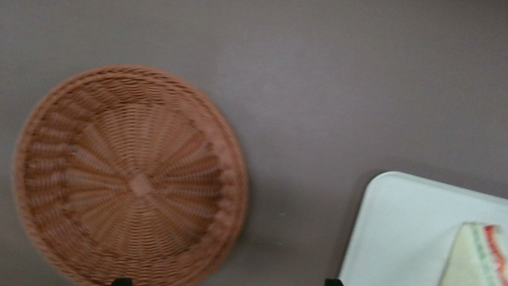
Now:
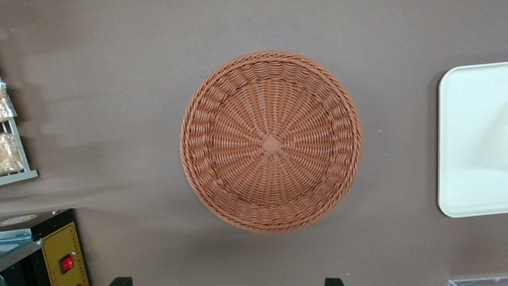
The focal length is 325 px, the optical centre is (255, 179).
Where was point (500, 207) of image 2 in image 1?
out of view
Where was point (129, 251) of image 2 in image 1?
out of view
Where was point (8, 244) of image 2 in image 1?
out of view
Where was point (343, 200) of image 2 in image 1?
[213, 280]
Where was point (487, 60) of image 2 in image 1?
[434, 176]
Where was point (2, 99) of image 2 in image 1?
out of view
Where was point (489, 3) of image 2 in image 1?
[455, 110]
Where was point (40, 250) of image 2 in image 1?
out of view
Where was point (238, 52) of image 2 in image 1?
[139, 59]
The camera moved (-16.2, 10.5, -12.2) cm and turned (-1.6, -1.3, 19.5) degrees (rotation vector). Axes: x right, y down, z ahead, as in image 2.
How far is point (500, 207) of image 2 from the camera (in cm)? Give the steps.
Match in image 1: out of view, so can't triangulate
Depth ≈ 59.2 cm
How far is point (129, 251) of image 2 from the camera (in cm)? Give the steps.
Match in image 1: out of view, so can't triangulate
Depth ≈ 61.8 cm
